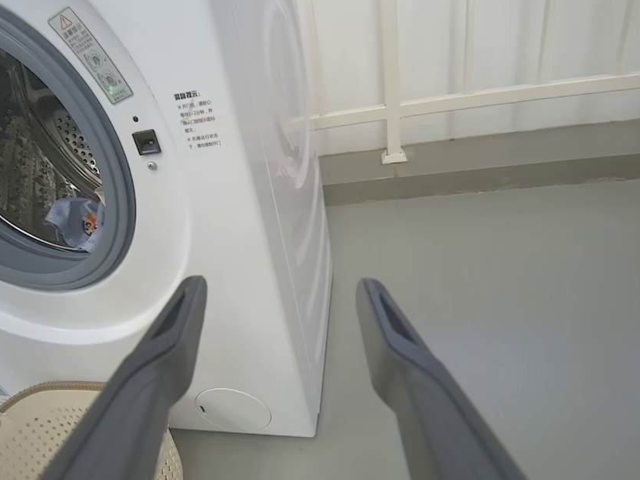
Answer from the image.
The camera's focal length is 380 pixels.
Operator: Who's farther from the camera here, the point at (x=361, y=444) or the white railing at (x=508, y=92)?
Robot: white railing at (x=508, y=92)
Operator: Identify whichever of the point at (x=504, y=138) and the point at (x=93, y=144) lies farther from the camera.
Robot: point at (x=504, y=138)
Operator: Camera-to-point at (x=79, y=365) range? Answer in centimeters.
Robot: 50.2
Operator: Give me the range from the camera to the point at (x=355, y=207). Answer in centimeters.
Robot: 112.6
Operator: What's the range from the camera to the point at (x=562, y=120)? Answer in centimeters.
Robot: 118.4
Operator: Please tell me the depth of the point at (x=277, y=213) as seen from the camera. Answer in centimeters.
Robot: 39.6
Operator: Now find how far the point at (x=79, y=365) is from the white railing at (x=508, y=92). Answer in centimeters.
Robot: 114.4
